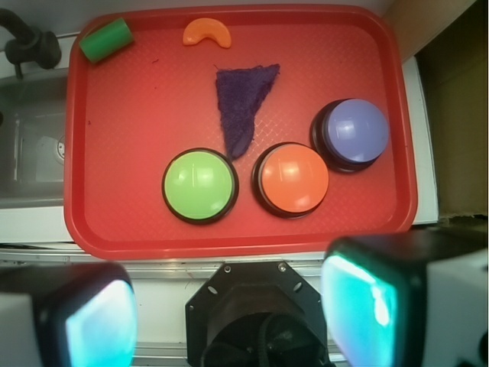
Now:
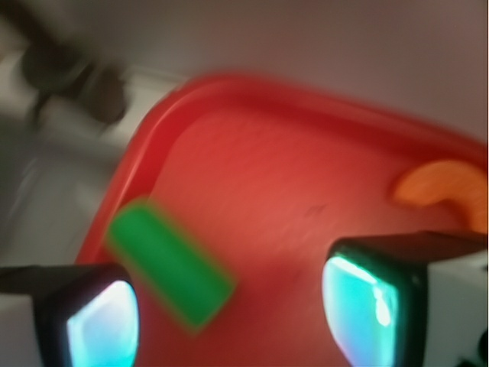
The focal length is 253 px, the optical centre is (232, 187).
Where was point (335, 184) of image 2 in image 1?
[165, 39]
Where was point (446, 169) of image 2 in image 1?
[210, 15]
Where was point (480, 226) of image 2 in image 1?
[232, 35]
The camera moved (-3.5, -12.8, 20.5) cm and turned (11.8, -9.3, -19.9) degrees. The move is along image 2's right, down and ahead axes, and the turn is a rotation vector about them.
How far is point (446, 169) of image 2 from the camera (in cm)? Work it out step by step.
Match in image 1: (210, 15)
Lens distortion: too large to triangulate
Estimated depth ≈ 13.8 cm
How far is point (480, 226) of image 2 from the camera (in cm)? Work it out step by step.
Match in image 1: (232, 35)
Lens distortion: too large to triangulate
Estimated depth ≈ 12.8 cm
